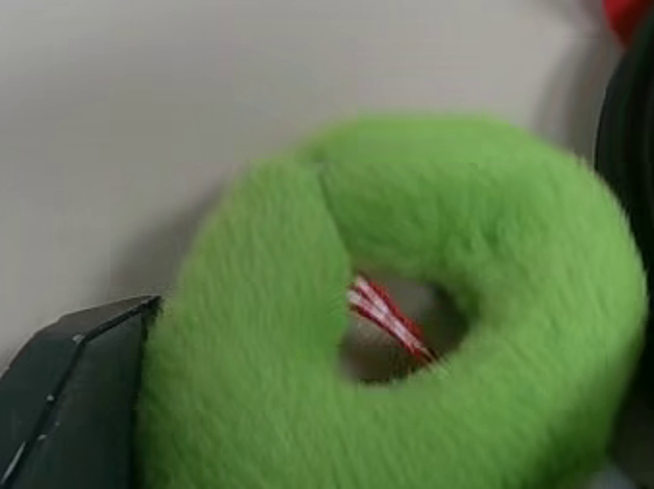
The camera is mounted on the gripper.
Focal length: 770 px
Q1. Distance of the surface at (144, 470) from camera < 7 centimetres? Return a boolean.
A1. False

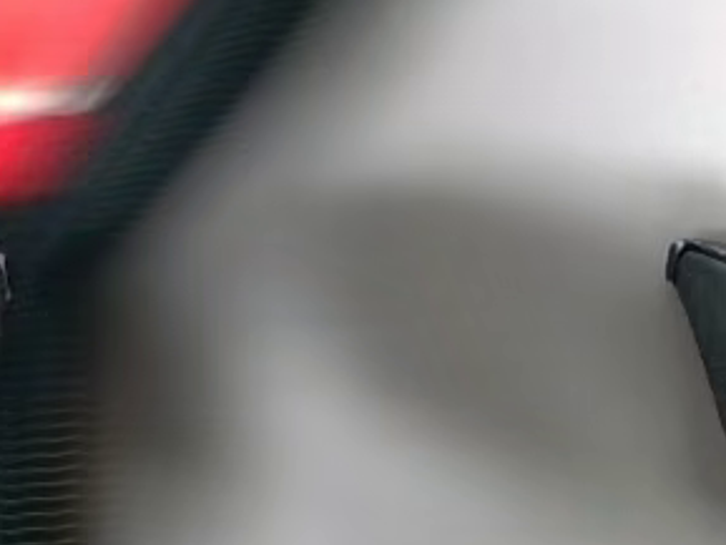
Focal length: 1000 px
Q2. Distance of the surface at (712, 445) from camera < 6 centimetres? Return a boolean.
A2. False

